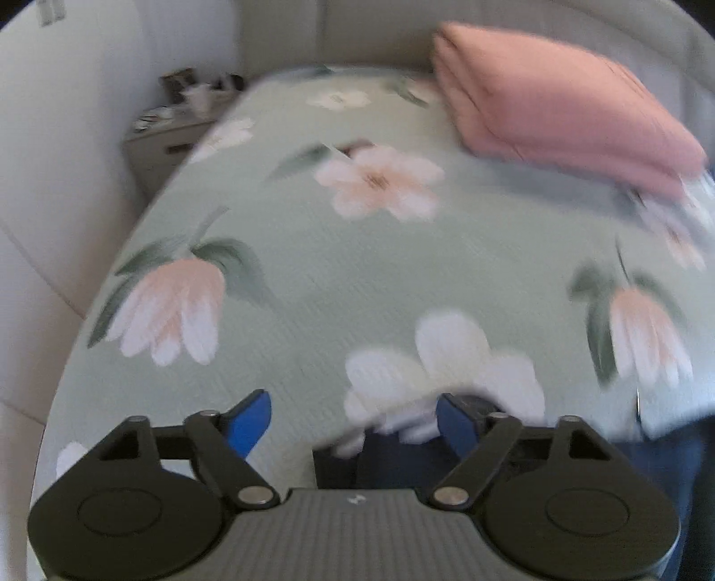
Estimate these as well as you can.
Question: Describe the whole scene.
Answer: A bed with a pale green floral cover fills most of the view, with a folded pink item near its head. A small grey bedside cabinet with a few items on it stands in the far left corner. Dark fabric lies at the near edge, partly behind the black gripper.

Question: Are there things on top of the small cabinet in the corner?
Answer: Yes, a few small items.

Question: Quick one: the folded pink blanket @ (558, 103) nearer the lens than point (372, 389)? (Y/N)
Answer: N

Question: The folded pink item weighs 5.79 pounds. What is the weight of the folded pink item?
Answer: 5.79 pounds

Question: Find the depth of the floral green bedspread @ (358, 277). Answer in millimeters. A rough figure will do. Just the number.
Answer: 383

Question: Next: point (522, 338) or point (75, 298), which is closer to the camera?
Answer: point (522, 338)

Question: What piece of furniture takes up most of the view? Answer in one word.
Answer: Bed

